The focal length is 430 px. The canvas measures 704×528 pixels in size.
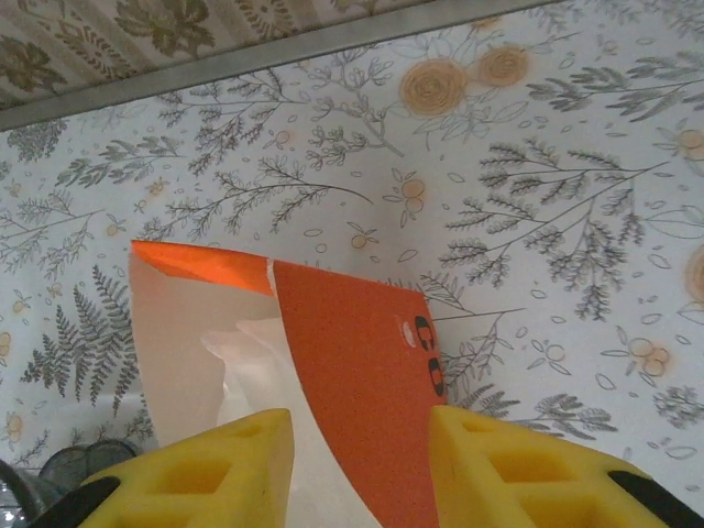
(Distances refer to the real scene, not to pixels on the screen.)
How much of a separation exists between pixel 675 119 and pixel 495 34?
0.357ft

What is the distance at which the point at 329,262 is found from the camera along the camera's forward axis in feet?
0.81

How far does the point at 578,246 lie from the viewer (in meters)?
0.21

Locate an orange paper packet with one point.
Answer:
[352, 363]

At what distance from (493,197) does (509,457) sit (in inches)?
7.13

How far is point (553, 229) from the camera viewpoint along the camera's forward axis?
0.721 ft

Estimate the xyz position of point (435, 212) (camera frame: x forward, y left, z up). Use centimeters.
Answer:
(23.8, -4.4, 2.8)

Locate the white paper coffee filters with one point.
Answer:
(246,352)

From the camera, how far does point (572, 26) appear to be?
9.57 inches

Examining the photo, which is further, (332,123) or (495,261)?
(332,123)

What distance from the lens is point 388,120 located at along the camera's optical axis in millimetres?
260

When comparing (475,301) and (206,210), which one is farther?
(206,210)

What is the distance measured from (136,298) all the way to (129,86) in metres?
0.29

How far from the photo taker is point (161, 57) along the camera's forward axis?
33.4 cm

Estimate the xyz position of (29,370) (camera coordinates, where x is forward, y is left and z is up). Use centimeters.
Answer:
(28.6, 22.0, -7.2)

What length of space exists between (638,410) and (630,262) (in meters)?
0.07

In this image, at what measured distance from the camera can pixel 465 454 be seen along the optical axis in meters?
0.07

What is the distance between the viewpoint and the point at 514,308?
215mm

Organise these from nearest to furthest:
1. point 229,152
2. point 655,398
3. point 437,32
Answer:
point 655,398
point 437,32
point 229,152
